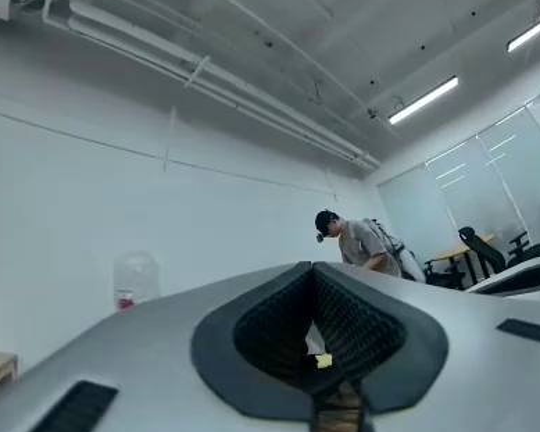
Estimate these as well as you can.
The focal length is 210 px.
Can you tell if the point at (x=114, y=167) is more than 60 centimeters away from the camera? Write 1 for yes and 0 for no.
1
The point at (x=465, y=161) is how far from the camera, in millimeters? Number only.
2613
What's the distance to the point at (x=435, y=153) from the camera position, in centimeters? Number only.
302.0
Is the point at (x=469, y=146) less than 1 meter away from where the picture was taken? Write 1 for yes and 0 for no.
0
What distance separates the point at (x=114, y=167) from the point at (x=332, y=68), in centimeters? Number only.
300.9
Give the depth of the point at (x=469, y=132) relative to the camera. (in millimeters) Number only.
2484
